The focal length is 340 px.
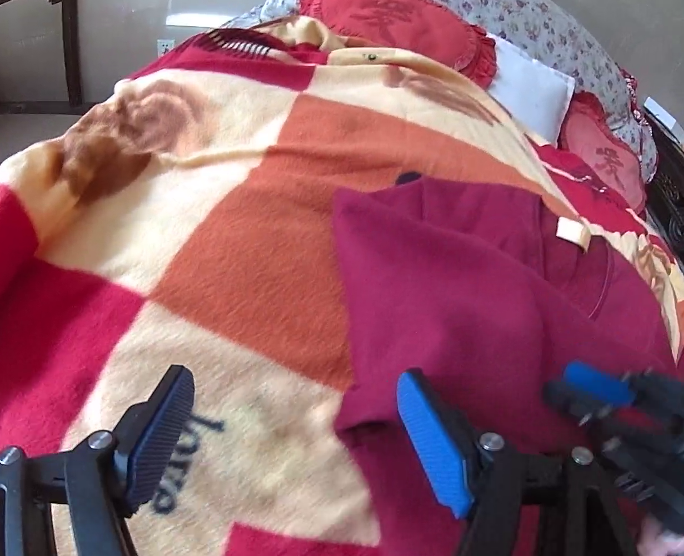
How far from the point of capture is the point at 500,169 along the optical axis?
11.31 inches

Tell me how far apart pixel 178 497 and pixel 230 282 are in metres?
0.109

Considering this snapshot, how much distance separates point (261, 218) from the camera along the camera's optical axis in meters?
0.197

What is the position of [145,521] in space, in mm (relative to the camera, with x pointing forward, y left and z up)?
(96, 77, -102)

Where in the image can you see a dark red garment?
[464, 291]

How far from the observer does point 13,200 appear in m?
0.110

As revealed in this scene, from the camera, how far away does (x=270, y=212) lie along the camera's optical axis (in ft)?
0.667

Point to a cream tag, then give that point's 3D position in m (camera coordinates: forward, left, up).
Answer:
(572, 234), at (0.254, -0.210, 0.039)

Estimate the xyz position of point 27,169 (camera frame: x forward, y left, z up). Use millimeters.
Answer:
(123, 174, 64)

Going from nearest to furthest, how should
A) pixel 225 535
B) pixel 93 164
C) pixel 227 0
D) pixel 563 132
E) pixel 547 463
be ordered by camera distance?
pixel 547 463 < pixel 225 535 < pixel 93 164 < pixel 563 132 < pixel 227 0

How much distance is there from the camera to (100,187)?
0.609ft

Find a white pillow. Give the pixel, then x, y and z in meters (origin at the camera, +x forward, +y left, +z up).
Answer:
[530,91], at (0.615, -0.455, 0.424)

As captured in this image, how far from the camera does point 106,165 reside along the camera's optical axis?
0.621 feet

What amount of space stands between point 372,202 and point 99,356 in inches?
6.76

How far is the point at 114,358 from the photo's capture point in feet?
0.410

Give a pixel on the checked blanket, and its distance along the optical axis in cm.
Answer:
[208,213], 18.7 cm

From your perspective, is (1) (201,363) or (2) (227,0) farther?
(2) (227,0)

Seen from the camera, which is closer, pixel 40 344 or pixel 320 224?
pixel 40 344

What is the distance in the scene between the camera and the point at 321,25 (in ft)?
1.225

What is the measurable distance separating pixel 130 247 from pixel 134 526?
0.466 feet
